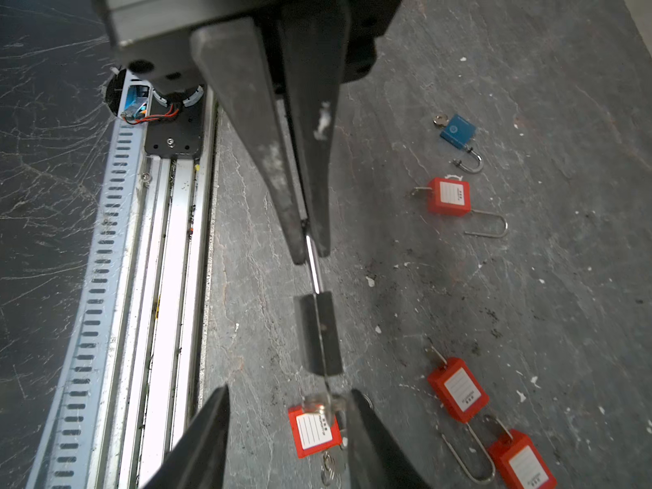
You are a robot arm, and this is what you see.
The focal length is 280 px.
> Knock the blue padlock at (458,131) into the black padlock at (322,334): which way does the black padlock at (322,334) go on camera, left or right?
Left
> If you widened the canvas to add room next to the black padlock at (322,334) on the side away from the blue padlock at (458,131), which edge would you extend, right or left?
Left
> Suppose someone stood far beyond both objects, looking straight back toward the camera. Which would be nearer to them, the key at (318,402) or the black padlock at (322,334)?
The key
